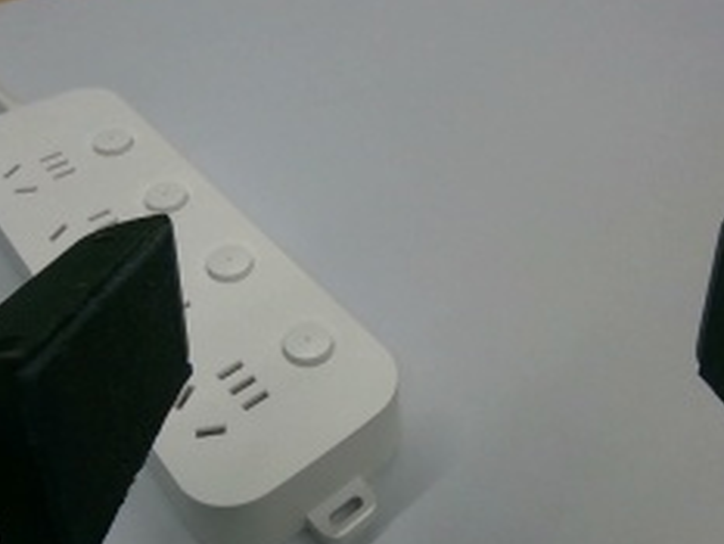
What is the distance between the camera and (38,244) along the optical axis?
0.228 meters

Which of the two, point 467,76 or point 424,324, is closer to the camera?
point 424,324

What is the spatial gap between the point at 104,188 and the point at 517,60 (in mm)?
238

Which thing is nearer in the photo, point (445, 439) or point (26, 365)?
point (26, 365)

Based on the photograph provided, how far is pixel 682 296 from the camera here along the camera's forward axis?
253 millimetres

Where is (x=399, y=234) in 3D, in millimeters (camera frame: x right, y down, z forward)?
(16, -15, 278)

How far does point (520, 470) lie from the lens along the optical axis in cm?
20.4

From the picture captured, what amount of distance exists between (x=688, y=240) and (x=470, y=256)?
0.305 ft

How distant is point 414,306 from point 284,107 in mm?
143

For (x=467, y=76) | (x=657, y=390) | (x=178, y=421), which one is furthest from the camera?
(x=467, y=76)

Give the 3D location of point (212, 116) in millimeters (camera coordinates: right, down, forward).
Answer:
(-72, -76, 335)

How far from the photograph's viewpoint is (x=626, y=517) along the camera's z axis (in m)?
0.193

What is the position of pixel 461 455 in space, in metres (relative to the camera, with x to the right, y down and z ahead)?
(0.031, 0.057, 0.209)

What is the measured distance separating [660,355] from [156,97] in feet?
0.866

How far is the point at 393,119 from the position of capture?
1.100ft

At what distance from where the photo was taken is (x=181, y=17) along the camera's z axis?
40.9 centimetres

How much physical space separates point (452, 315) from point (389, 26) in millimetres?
224

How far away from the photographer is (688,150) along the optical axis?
0.318 metres

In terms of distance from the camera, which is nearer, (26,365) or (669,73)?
(26,365)

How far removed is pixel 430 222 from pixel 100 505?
217mm

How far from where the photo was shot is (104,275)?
8.5 cm

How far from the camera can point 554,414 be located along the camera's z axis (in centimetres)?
21.8

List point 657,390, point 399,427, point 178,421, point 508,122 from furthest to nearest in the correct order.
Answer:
1. point 508,122
2. point 657,390
3. point 399,427
4. point 178,421
